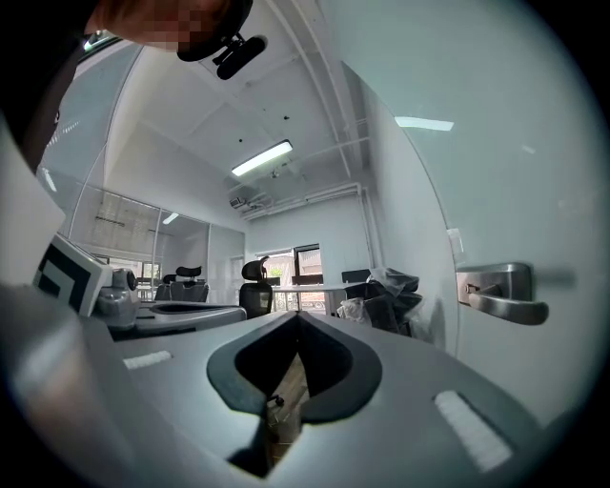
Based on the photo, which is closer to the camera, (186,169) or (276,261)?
(186,169)

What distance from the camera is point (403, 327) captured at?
48.73 inches

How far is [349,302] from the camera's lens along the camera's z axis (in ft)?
4.502

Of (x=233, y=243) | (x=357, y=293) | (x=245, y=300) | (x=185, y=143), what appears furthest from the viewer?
(x=233, y=243)

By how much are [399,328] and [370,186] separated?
2.994 metres

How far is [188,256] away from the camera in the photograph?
262.2cm

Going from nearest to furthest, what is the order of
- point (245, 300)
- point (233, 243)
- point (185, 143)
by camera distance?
1. point (245, 300)
2. point (185, 143)
3. point (233, 243)

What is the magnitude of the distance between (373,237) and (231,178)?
4.072 meters

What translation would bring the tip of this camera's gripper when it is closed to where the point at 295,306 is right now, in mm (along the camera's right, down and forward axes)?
(-186, 1671, 3501)

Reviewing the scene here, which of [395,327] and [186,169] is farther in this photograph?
[186,169]

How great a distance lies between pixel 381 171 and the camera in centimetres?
216.4

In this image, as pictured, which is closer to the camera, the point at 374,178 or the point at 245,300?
the point at 245,300

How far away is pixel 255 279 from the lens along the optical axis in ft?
3.148

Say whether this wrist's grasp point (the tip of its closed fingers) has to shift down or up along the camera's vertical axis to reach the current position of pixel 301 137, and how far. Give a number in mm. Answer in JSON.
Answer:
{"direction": "up", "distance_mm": 2162}

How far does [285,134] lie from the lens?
247.2cm

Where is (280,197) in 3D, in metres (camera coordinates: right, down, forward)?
(-0.645, -1.250, 3.989)

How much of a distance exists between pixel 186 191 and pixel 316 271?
3683mm

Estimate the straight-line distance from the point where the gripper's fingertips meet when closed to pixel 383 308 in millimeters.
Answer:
1476

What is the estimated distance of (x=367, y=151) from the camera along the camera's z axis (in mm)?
2726

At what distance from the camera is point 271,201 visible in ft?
12.949

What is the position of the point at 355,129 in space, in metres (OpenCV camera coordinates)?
(0.896, -1.908, 1.995)

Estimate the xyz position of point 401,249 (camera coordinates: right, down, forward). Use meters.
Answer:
(1.470, 0.118, 1.899)

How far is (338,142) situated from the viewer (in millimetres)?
2456

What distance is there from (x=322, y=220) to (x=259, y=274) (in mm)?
2872

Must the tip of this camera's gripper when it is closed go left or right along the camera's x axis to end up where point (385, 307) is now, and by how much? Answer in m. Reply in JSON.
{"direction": "right", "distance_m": 0.798}

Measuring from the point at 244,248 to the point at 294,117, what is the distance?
3615mm

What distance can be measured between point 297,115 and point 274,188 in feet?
7.253
